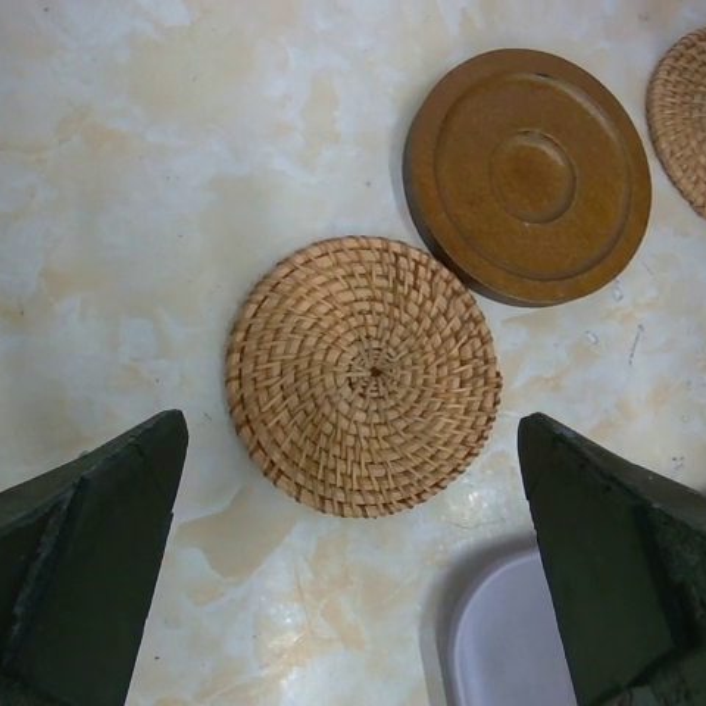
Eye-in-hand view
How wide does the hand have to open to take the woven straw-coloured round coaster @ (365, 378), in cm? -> Roughly 10.5 cm.
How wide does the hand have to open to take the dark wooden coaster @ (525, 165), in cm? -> Roughly 10.9 cm.
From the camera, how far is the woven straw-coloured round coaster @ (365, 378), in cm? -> Roughly 22.0 cm.
